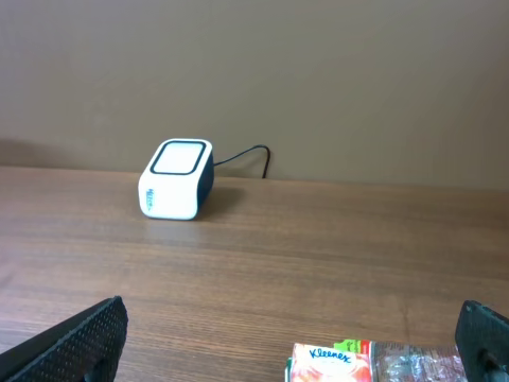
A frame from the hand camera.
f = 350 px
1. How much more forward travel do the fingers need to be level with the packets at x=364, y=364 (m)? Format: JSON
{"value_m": 0.095}
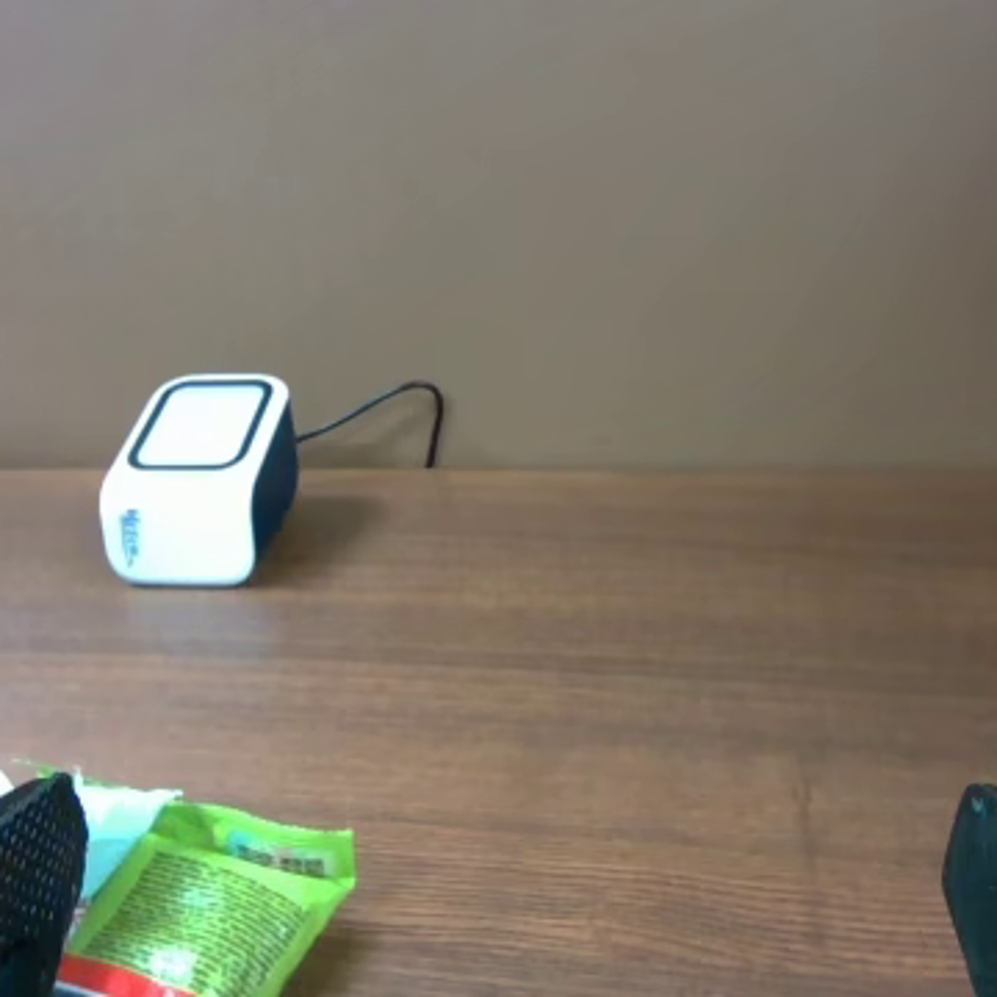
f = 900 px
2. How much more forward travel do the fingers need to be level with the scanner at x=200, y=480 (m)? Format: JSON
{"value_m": 0.379}
